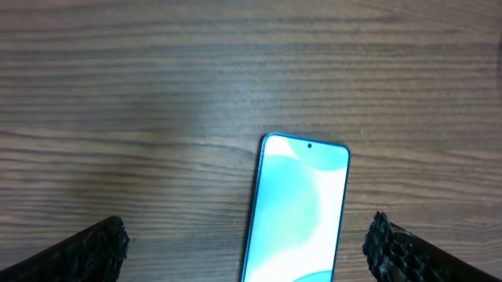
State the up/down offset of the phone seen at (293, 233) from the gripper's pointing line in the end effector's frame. 77 millimeters down.
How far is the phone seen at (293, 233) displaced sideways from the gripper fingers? 33 millimeters to the right.
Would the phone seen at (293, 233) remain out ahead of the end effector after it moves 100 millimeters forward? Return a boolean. False
